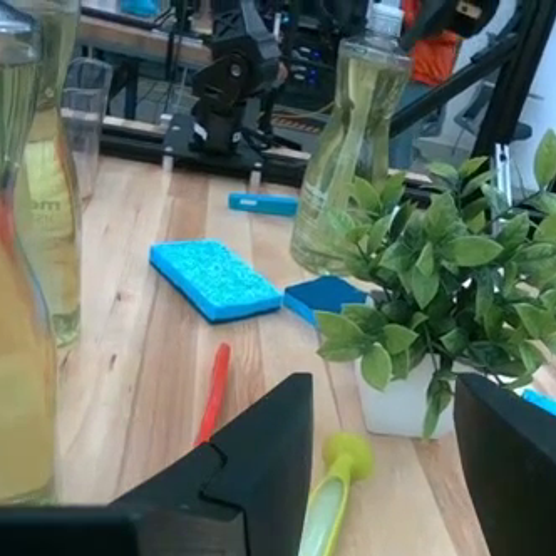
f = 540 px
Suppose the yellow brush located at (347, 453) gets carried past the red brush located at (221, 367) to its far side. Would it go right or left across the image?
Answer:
left
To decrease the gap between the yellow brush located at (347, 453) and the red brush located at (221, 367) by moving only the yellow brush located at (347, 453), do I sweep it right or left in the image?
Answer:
left
